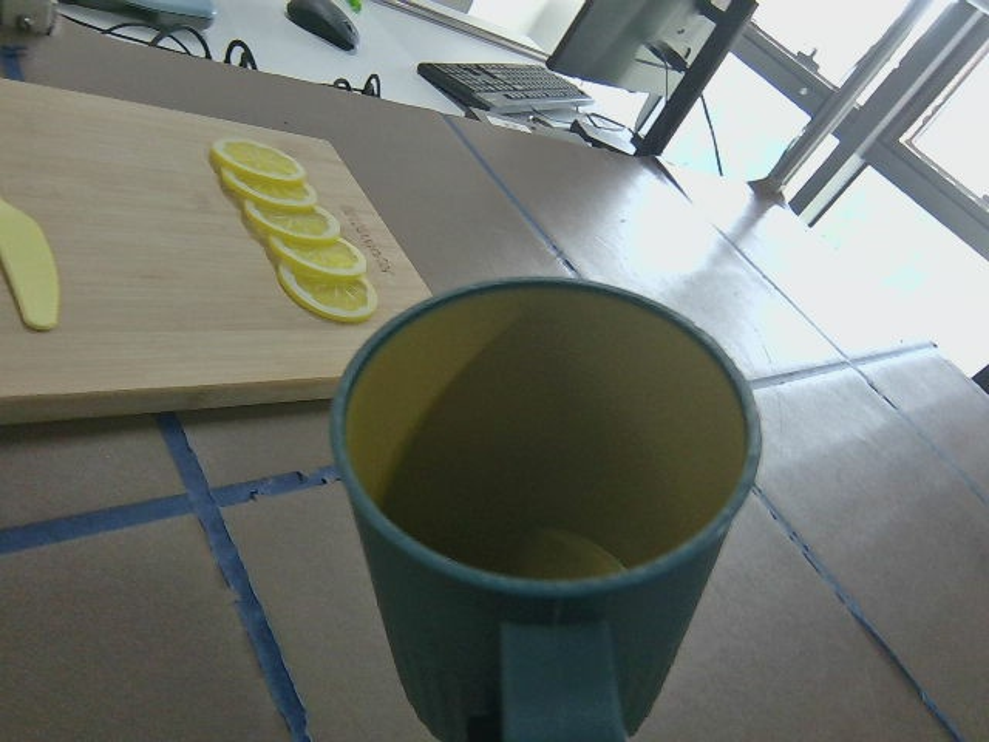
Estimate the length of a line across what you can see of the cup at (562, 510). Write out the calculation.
Real size ≈ 6.3 cm
Edge pixels: (354, 510), (736, 510)
Size in pixels = 736 - 354 = 382 px
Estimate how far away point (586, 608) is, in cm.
10.9
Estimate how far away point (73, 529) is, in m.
0.27
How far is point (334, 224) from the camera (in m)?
0.46
